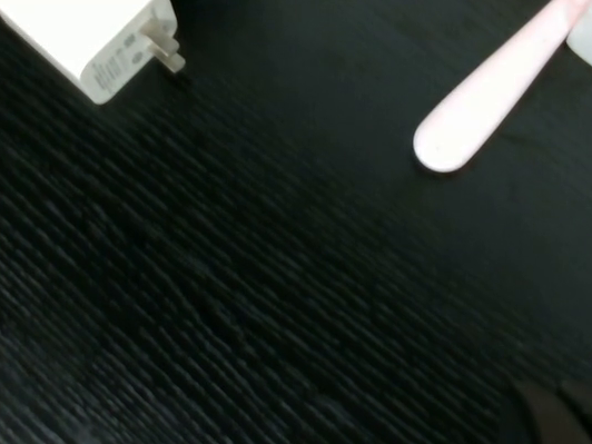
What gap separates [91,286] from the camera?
9.90 inches

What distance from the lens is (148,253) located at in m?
0.255

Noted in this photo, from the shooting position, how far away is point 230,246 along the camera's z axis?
0.840 ft

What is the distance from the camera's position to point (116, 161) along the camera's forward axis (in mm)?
265

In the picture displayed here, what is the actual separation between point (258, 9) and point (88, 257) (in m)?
0.123

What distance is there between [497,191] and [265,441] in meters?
0.128

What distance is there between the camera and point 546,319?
0.819 ft

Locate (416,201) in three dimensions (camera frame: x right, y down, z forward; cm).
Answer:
(4.6, -0.8, 26.1)

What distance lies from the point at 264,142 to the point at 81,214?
0.249 feet

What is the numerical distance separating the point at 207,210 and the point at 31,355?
3.29 inches

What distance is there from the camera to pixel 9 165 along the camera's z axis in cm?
26.4

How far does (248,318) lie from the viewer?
249mm

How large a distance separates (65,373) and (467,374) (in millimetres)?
146

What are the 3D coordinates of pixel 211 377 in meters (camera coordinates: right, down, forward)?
(-0.031, 0.057, 0.243)

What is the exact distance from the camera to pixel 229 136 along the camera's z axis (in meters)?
0.268

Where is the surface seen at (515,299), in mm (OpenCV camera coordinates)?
(81, 29, 252)

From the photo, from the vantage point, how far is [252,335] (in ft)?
0.810

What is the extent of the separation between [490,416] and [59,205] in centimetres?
17.8
